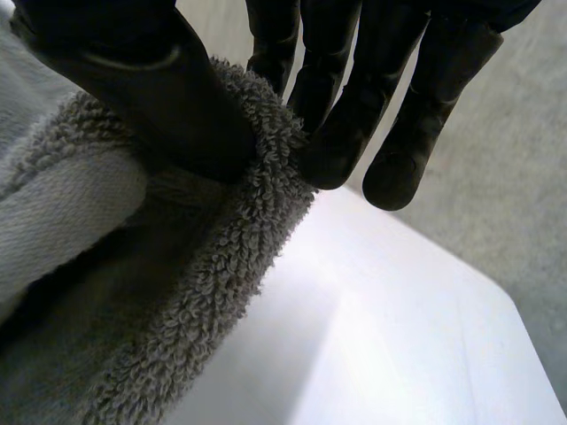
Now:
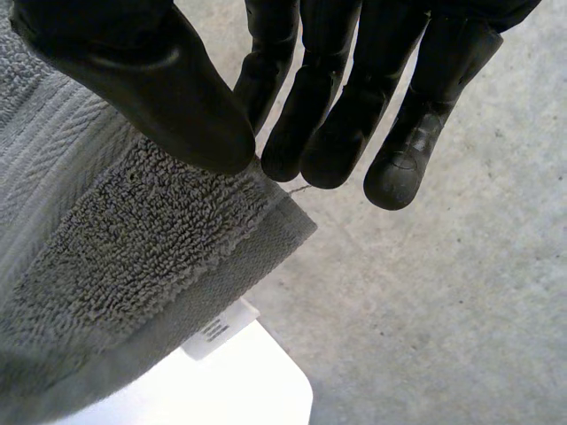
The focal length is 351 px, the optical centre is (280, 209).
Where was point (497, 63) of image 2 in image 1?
out of view
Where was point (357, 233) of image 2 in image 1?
[527, 66]
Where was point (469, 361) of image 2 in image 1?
out of view
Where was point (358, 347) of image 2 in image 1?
[563, 225]
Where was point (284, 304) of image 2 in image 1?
[441, 196]
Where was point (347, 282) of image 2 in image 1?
[527, 141]
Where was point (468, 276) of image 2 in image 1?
out of view
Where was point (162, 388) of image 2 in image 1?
[347, 294]
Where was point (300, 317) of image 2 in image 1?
[467, 207]
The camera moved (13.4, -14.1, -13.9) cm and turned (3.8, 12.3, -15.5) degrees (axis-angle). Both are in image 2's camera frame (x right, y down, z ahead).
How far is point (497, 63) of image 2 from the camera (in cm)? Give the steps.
In image 1: out of view, so can't triangulate
Depth by eye ≈ 65.7 cm
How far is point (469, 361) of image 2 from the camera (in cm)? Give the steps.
In image 1: out of view, so can't triangulate
Depth by eye ≈ 74.8 cm
